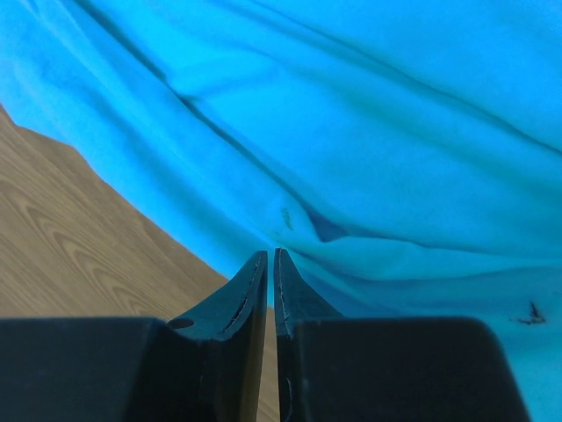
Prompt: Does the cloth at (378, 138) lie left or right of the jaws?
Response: right

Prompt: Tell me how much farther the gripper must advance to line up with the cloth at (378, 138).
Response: 3.8 cm

